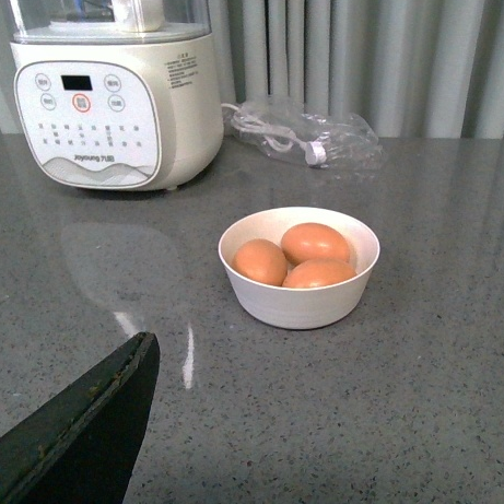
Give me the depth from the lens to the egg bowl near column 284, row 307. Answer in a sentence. Looking through the camera, the egg bowl near column 284, row 307 is about 11.1 inches away.
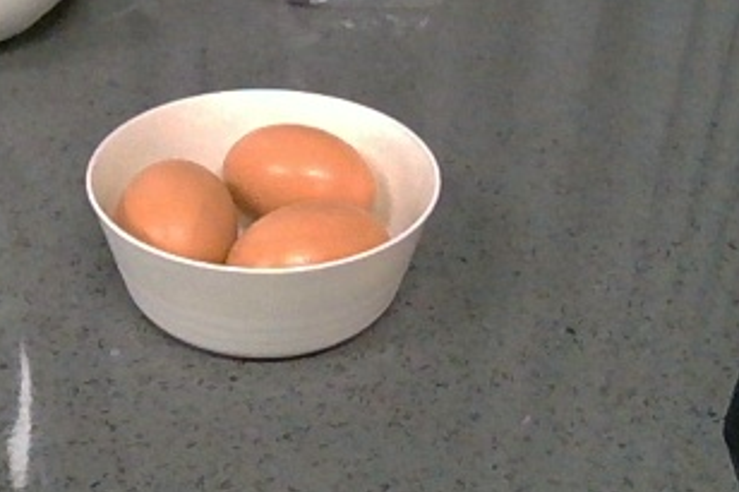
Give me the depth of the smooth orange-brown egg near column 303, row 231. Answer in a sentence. Looking through the camera, the smooth orange-brown egg near column 303, row 231 is about 11.5 inches away.
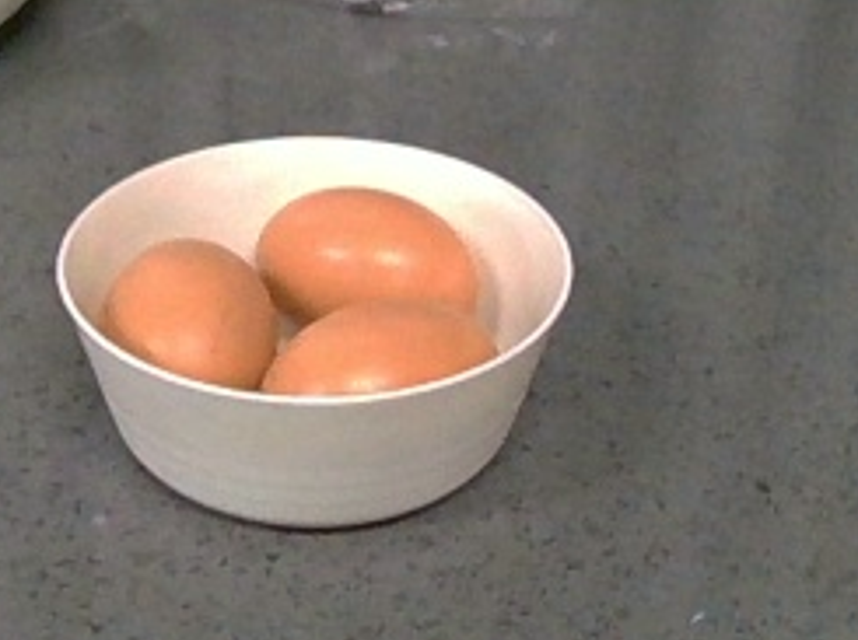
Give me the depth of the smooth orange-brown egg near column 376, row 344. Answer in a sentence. Looking through the camera, the smooth orange-brown egg near column 376, row 344 is about 11.5 inches away.
